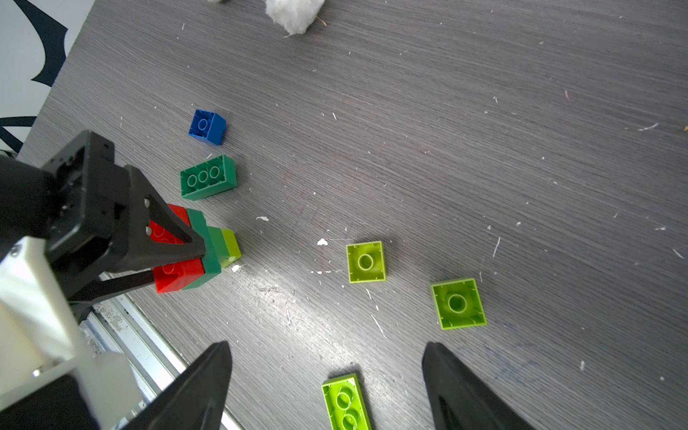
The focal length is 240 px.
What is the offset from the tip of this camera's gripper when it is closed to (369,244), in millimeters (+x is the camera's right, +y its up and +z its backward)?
(32, 28, -117)

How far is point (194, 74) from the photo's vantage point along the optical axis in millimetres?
337

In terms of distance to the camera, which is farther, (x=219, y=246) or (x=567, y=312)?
(x=219, y=246)

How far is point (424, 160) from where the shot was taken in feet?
0.748

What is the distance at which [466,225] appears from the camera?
210 millimetres

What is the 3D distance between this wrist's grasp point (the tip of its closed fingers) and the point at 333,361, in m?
0.153

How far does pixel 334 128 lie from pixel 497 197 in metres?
0.166

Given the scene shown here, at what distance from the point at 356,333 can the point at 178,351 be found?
0.215 m

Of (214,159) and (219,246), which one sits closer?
(219,246)

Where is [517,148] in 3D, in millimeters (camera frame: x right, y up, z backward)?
(160, 54, -206)

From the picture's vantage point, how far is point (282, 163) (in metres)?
0.274

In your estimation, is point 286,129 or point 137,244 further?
point 286,129

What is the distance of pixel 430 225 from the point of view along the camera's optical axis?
0.717 ft

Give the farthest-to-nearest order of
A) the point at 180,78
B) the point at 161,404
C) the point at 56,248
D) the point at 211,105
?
the point at 180,78, the point at 211,105, the point at 56,248, the point at 161,404

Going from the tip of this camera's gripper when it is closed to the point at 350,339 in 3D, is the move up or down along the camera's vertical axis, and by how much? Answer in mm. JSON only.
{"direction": "down", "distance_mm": 56}

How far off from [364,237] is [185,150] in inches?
10.36

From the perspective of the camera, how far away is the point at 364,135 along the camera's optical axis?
24.9cm

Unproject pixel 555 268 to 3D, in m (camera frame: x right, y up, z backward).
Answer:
(0.174, -0.038, -0.187)

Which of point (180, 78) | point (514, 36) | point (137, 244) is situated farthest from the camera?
point (180, 78)

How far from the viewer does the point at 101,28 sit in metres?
0.425

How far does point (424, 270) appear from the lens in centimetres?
21.5

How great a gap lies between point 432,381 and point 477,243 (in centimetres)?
14.6

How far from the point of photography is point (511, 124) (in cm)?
21.0

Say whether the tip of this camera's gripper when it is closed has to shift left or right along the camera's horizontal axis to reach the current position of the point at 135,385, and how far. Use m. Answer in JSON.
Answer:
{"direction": "left", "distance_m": 0.101}

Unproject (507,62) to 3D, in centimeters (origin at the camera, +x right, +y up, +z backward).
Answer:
(16.0, 13.0, -21.9)

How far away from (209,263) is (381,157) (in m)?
0.187

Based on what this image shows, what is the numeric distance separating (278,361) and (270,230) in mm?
125
